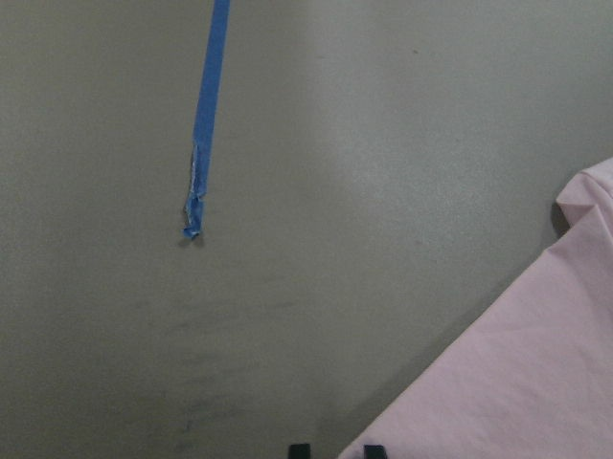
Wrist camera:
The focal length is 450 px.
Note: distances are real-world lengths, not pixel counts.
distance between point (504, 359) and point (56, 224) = 20.1 centimeters
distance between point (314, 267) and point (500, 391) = 9.1 centimeters
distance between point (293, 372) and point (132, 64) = 18.8 centimeters
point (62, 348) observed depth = 17.1 centimeters
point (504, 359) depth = 18.5 centimeters
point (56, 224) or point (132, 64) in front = point (56, 224)
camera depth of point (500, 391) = 17.9 centimeters
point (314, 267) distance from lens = 19.8 centimeters
